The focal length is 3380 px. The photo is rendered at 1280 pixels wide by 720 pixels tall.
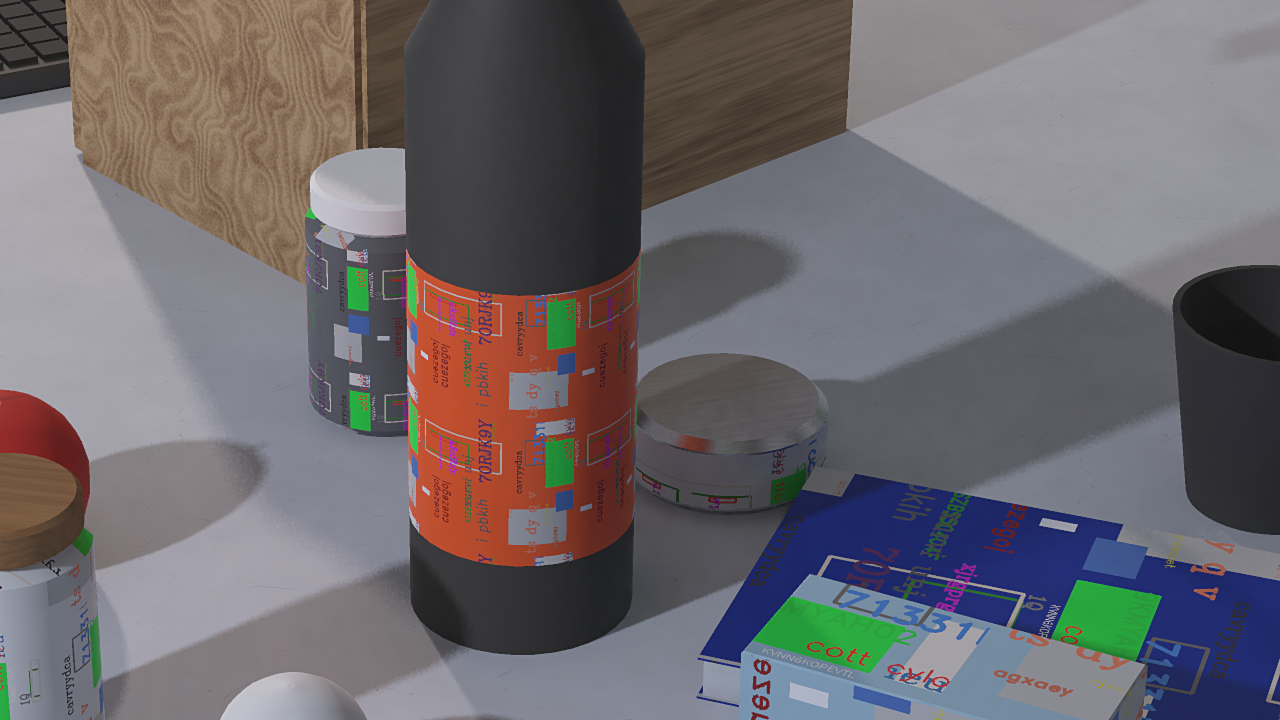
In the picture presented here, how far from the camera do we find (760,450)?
1383mm

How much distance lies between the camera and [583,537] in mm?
1286

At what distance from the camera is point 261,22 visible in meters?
1.53

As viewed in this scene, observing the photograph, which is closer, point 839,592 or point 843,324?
point 839,592

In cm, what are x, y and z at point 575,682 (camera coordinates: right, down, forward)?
(-2.5, 12.3, 128.6)

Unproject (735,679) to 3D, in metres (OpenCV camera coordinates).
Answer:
(0.036, 0.120, 1.270)

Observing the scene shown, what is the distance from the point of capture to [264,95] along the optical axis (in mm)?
1552

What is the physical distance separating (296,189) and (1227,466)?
452 millimetres

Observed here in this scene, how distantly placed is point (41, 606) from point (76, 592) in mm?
15

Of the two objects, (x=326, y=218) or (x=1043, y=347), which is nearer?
(x=326, y=218)

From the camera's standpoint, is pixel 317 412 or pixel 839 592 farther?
pixel 317 412

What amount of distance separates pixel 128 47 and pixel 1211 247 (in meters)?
0.53

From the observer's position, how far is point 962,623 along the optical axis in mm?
1193

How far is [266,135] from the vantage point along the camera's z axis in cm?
156.1

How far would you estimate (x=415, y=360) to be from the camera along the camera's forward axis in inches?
49.99

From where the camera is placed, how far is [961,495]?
1381 millimetres

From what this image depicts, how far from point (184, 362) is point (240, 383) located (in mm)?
33
